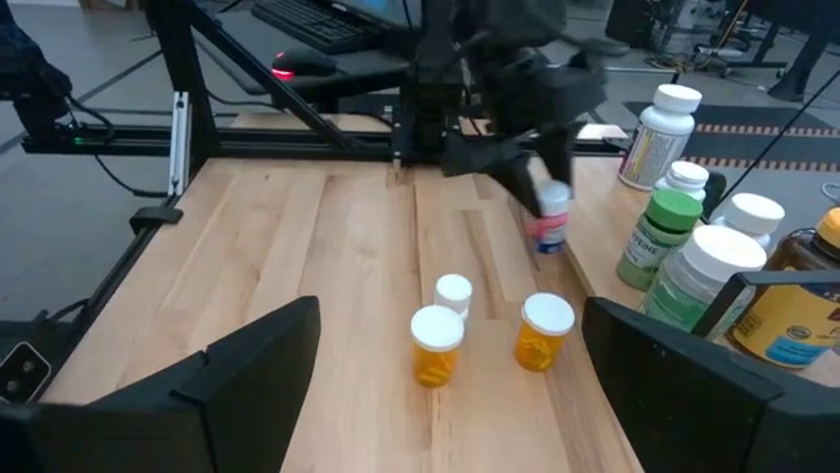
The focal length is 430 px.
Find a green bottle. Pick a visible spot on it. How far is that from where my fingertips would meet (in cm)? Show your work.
Where the fingertips would meet: at (458, 312), depth ≈ 10.9 cm
Green bottle: at (666, 222), depth ≈ 39.6 cm
Ahead = object depth − fingertip depth = 39.6 − 10.9 = 28.7 cm
Right of the fingertips ≈ 22.2 cm
Down from the fingertips ≈ -3.4 cm
Distance = √(ahead² + right² + down²) = √(28.7² + 22.2² + (-3.4)²) = 36.4 cm
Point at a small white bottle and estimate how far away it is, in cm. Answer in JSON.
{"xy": [553, 191], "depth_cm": 42.5}
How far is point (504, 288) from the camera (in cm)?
49.8
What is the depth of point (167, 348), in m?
0.408
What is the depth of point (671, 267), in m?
0.342
